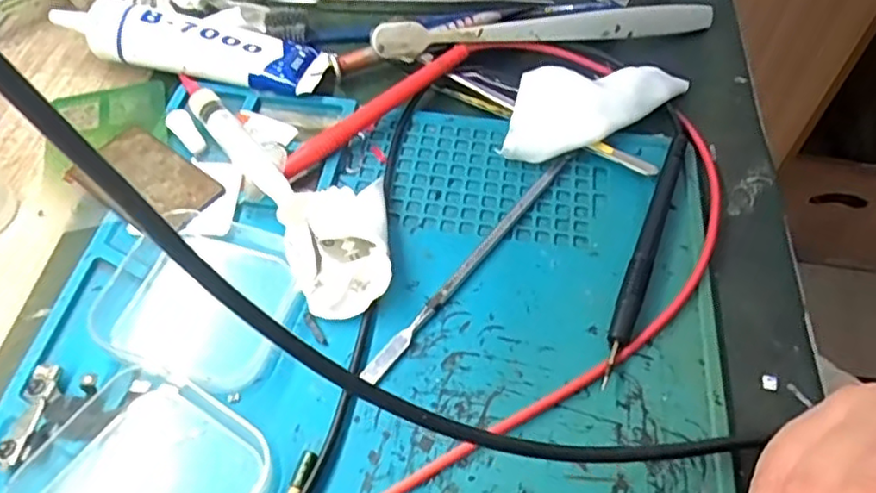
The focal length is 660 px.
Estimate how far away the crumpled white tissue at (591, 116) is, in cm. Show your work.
Opposite edges: (518, 87), (689, 86)
Actual span ≈ 8.2 cm
Span in pixels = √((689 − 518)² + (87 − 86)²) = 171 px
Distance from the camera = focal length × actual span ÷ span in pixels = 660 × 8.2 ÷ 171 = 31.6 cm
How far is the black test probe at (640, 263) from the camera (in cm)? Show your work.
Opposite edges: (676, 110), (602, 389)
Actual span ≈ 12.0 cm
Span in pixels = √((676 − 602)² + (389 − 110)²) = 289 px
Distance from the camera = focal length × actual span ÷ span in pixels = 660 × 12.0 ÷ 289 = 27.4 cm
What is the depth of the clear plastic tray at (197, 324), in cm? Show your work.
Opposite edges: (90, 310), (294, 310)
Actual span ≈ 7.8 cm
Span in pixels = 294 − 90 = 204 px
Distance from the camera = focal length × actual span ÷ span in pixels = 660 × 7.8 ÷ 204 = 25.2 cm
